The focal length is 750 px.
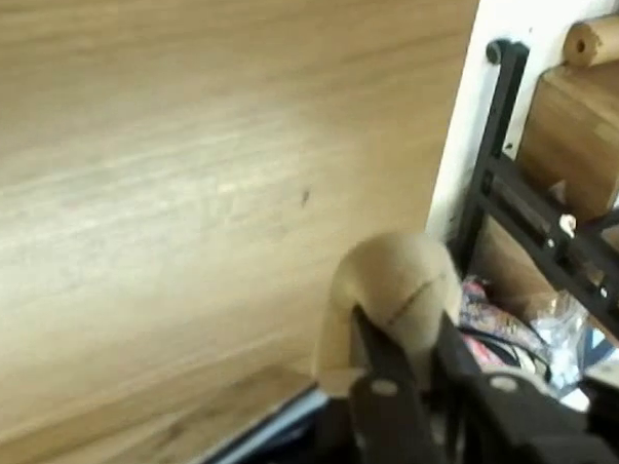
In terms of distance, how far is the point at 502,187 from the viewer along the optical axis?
141.9 centimetres

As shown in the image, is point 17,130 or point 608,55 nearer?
point 17,130

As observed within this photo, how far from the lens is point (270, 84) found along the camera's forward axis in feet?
0.831

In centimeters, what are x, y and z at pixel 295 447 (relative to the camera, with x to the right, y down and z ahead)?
(-0.2, 3.3, 11.5)

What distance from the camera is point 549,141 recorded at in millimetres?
1421

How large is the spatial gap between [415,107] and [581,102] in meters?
1.133

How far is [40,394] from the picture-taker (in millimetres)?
297

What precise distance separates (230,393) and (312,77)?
16.0cm

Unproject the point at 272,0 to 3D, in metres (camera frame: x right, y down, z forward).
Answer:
(-0.011, -0.070, 0.233)

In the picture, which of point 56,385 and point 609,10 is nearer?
point 56,385

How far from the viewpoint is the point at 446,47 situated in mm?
280

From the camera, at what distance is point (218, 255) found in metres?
0.294

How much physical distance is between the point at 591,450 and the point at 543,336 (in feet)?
4.582

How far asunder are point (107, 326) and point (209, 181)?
0.245 feet

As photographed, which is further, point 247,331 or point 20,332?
point 247,331

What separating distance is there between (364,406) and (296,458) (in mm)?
14

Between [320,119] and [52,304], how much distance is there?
11.8 centimetres

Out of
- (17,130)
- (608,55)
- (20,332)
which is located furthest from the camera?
(608,55)

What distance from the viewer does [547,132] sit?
56.00 inches

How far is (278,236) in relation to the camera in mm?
305

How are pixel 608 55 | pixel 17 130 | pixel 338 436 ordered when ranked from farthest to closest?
pixel 608 55 → pixel 17 130 → pixel 338 436

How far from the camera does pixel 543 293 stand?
1408 millimetres

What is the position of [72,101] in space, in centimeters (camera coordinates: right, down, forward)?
(-7.0, -3.9, 22.2)
